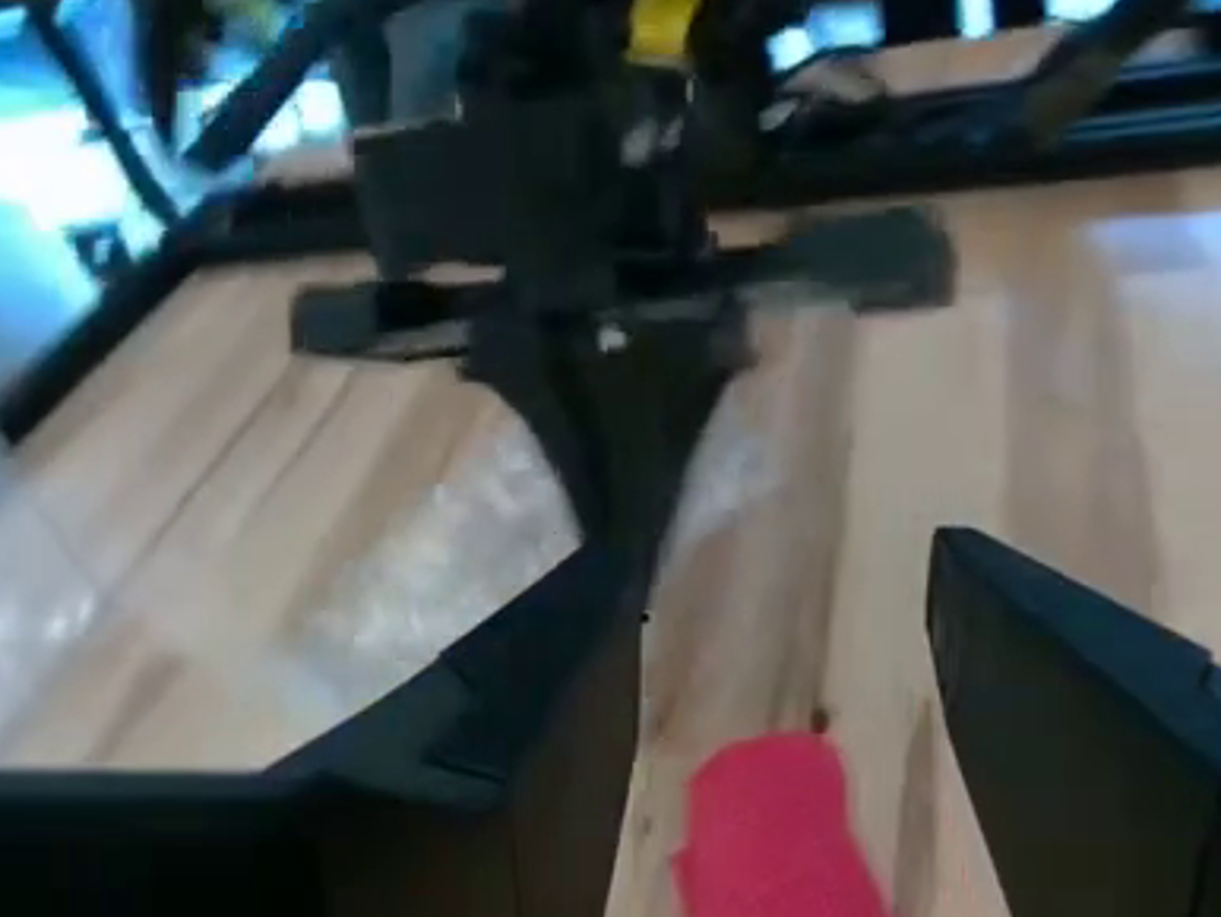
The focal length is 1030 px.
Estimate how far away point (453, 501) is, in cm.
41.2
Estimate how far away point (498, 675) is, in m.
0.072
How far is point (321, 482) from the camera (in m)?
0.444
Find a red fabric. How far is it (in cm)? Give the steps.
Pixel: (779, 896)
Edges: (683, 899), (854, 841)
Size in pixels = sqrt((854 - 683)^2 + (899 - 841)^2) = 181 px
Real size: about 4.6 cm
Distance from the camera = focal length * real size / size in pixels = 1030 * 4.6 / 181 = 26.2 cm
